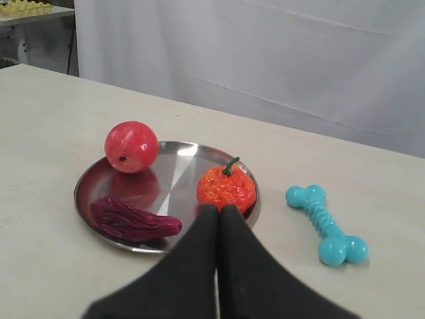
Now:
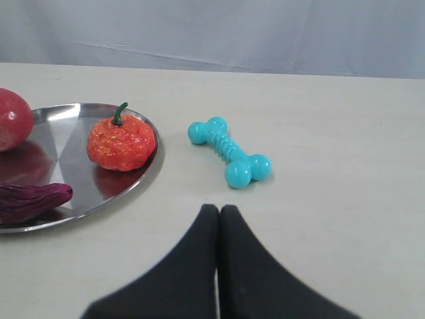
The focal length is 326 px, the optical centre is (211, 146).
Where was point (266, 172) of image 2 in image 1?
[362, 256]
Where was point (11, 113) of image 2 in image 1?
[144, 145]
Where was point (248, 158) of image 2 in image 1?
[345, 238]
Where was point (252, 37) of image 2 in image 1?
[362, 100]
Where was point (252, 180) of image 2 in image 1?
[345, 261]
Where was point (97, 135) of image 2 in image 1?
[209, 181]
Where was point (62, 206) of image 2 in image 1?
[170, 237]
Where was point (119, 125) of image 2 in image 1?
[228, 176]
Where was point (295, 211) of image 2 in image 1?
[387, 307]
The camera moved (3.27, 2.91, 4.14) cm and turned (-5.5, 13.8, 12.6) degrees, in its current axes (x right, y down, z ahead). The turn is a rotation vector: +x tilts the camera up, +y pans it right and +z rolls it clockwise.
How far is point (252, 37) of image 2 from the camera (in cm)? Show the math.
Same point in image 1: (362, 100)
Lens distortion: small
Without the rotation = (362, 100) rotated by (5.5, -13.8, -12.6) degrees = (261, 50)
Shift in y = 50 - 37 = 13 px
Pixels from centre = 50 - 146 = -96 px
Depth = (focal length * move down - pixels from centre * move ahead) / shift = (326 * 2.91 - (-96) * 4.14) / 13 = (948.66 - (-397.44)) / 13 = 1346.1 / 13 = 103.5 cm
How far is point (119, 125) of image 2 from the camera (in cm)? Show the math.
Same point in image 1: (228, 176)
Lens distortion: small
Without the rotation = (228, 176) rotated by (5.5, -13.8, -12.6) degrees = (152, 149)
Shift in x = 152 - 119 = 33 px
Pixels from centre = 152 - 211 = -59 px
Depth = (focal length * move right - pixels from centre * move ahead) / shift = (326 * 3.27 - (-59) * 4.14) / 33 = (1066.02 - (-244.26)) / 33 = 1310.28 / 33 = 39.7 cm
